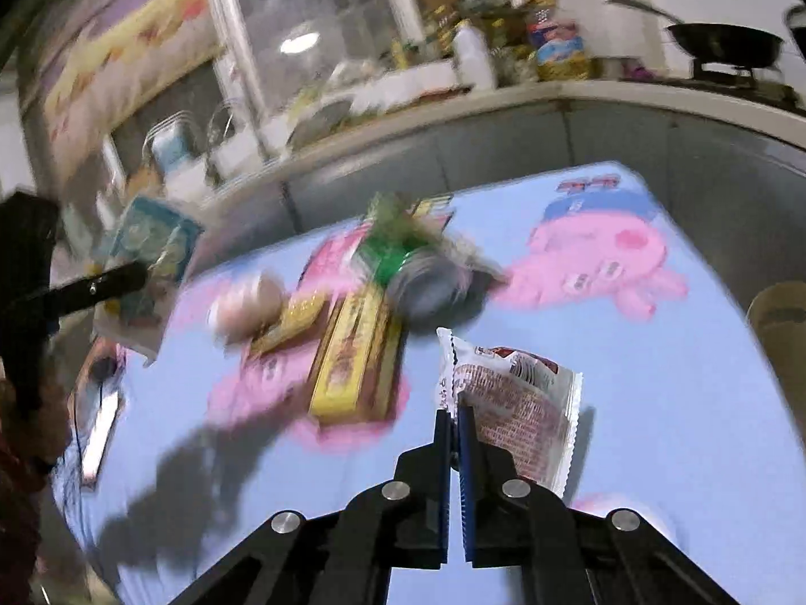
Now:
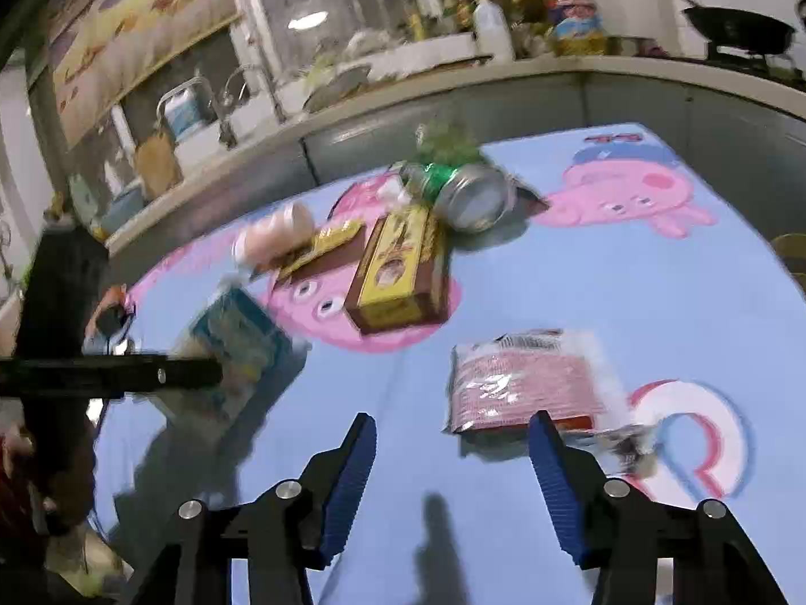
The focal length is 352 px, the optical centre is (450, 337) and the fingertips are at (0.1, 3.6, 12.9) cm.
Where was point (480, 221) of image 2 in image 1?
[433, 309]
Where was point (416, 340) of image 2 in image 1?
[365, 443]
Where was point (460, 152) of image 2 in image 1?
[412, 235]
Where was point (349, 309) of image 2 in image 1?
[305, 405]
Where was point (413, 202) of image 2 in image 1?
[369, 287]
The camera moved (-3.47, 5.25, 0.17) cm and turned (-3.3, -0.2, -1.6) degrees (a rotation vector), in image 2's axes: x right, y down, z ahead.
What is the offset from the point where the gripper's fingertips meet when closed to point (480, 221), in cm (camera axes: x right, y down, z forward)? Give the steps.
Match in image 1: (433, 309)
Lens distortion: too large to triangulate
Depth by eye ≈ 26.4 cm
Right of the camera ≈ 2.3 cm
Down from the camera ≈ -9.1 cm
Offset = (right, down, depth) - fingertips = (2.3, -9.1, 26.4) - (0.1, 3.6, 12.9) = (2.2, -12.7, 13.5) cm
Between the fingers? no
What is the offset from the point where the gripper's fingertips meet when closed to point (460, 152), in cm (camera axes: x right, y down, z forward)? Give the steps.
Match in image 1: (412, 235)
Lens distortion: too large to triangulate
Depth by eye ≈ 24.4 cm
Right of the camera ≈ 0.8 cm
Down from the camera ≈ -14.2 cm
Offset = (right, down, depth) - fingertips = (0.8, -14.2, 24.4) - (0.1, 3.6, 12.9) = (0.7, -17.8, 11.5) cm
Between the fingers? no
